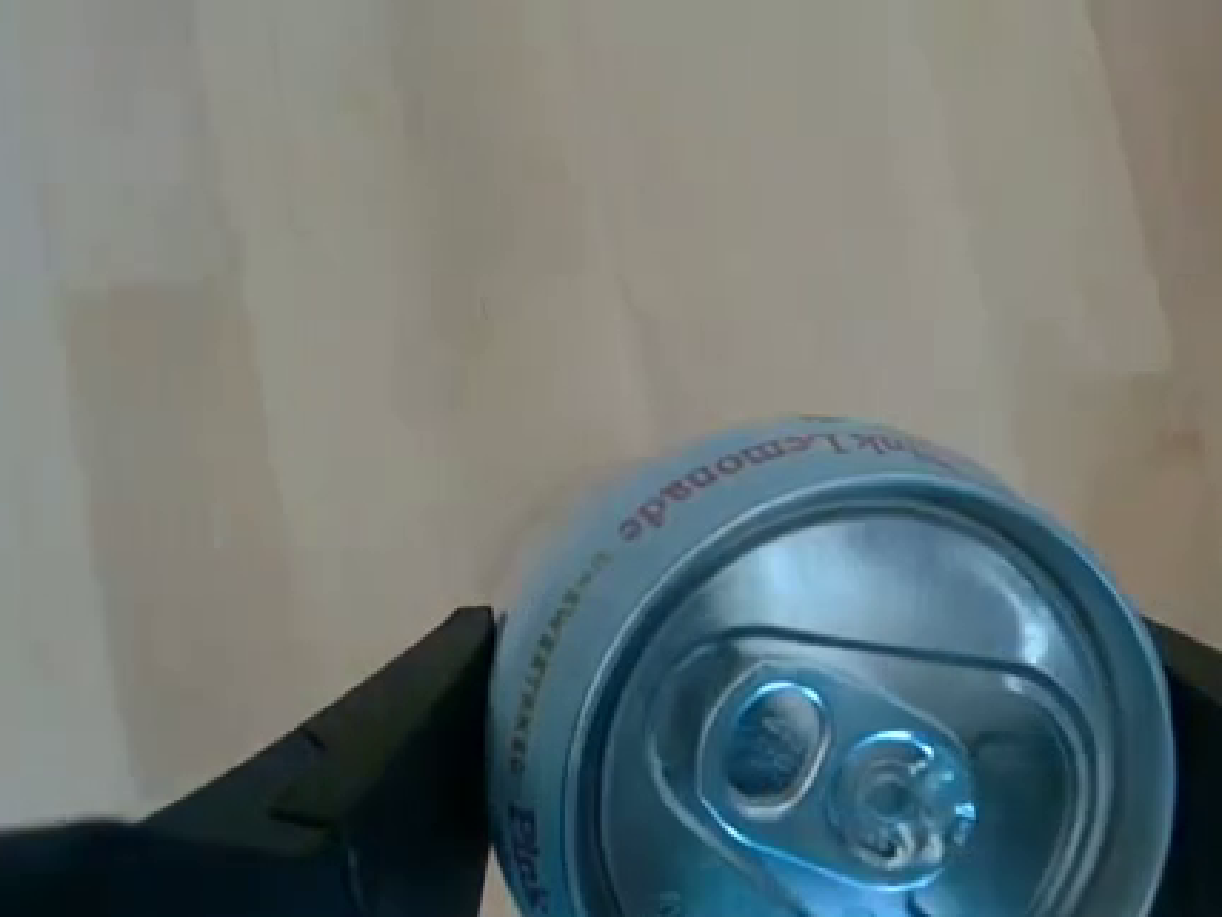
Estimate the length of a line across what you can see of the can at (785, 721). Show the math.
Real size ≈ 6.2 cm
Edges: (489, 721), (1166, 721)
Size in pixels = 1166 − 489 = 677 px
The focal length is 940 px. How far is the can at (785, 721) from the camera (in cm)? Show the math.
Depth = focal length × real size ÷ size in pixels = 940 × 6.2 ÷ 677 = 8.6 cm
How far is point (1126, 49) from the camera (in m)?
0.255
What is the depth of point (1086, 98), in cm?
25.3
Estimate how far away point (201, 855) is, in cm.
4.9
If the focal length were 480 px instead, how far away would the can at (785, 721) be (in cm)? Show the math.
Depth = focal length × real size ÷ size in pixels = 480 × 6.2 ÷ 677 = 4.4 cm
